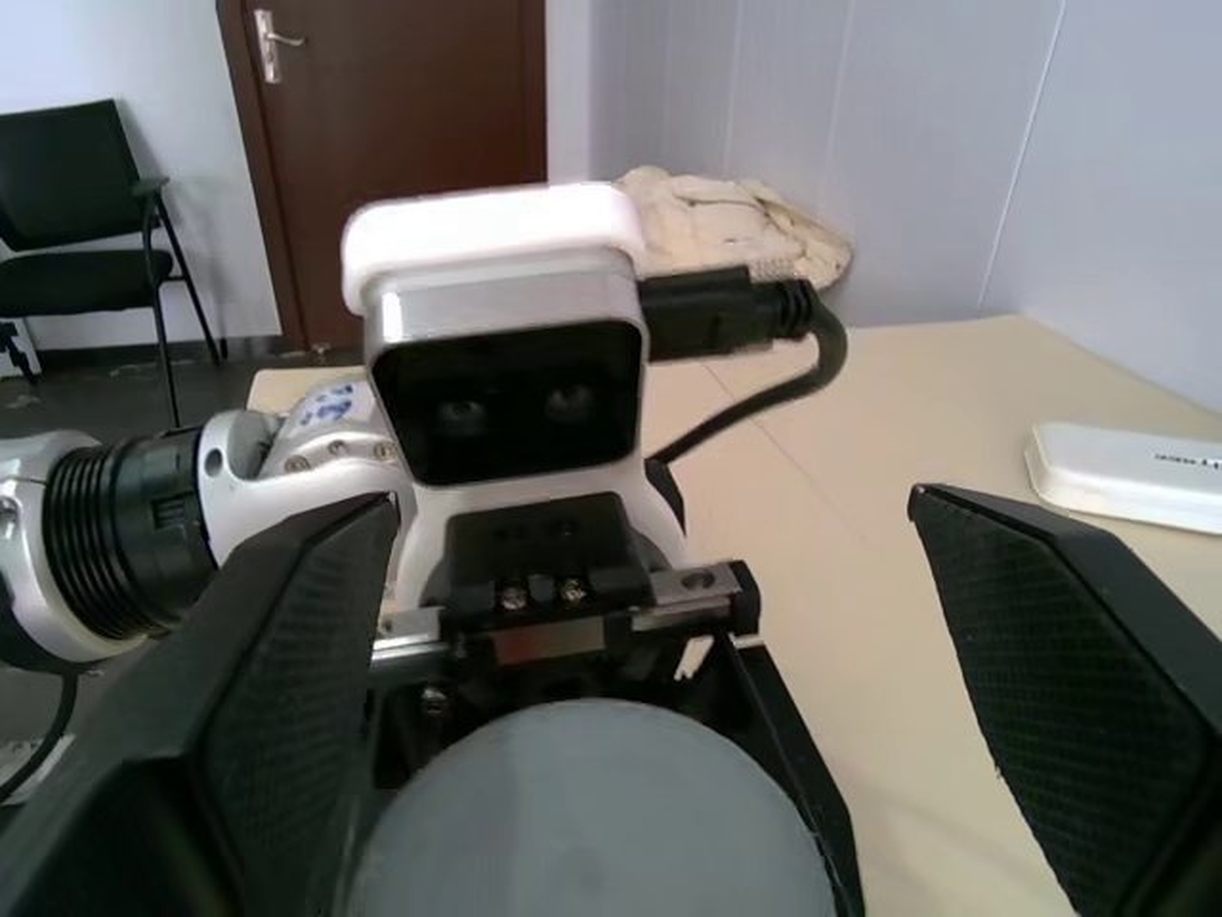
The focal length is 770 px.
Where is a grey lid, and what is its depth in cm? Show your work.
Pixel: (583, 807)
Endpoints: (390, 809), (793, 809)
Apparent size = 793 − 390 = 403 px
True size ≈ 4.6 cm
Distance = focal length × true size ÷ apparent size = 770 × 4.6 ÷ 403 = 8.8 cm
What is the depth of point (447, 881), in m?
0.076
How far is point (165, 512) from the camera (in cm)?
20.3
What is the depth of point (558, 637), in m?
0.126
